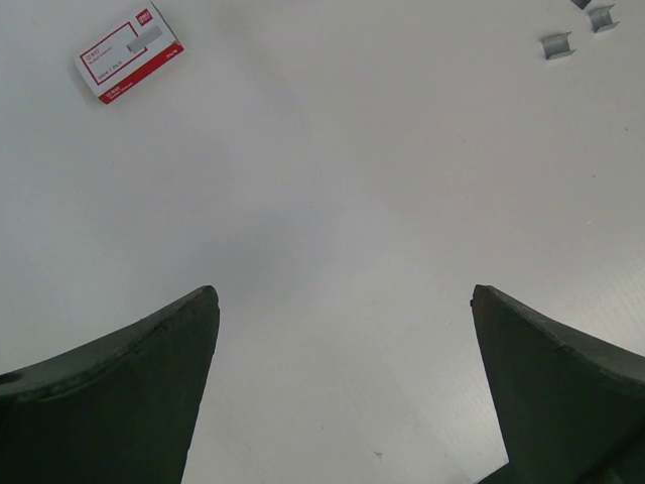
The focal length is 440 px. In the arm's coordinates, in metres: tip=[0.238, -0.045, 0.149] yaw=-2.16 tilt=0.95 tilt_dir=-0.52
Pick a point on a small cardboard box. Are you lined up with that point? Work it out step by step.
Small cardboard box: pixel (138, 45)
Where the gripper would land if lowered straight down: (367, 285)
Error right in the image ≈ -0.155 m
Error up in the image ≈ 0.165 m
Image right, in the arm's axes = (cos(yaw), sin(yaw)) = (cos(-2.16), sin(-2.16)) = (-0.556, -0.831)
Image up, in the arm's axes = (-sin(yaw), cos(yaw)) = (0.831, -0.556)
Move = error right × image right + error up × image up = -0.155 × (-0.556, -0.831) + 0.165 × (0.831, -0.556) = (0.223, 0.037) m
New position = tip + move = (0.238, -0.045) + (0.223, 0.037) = (0.461, -0.008) m
Distance to move = √(0.223² + 0.037²) = 0.226 m
Lined up (within 0.02 m)? 0.226 ≥ 0.02, so no
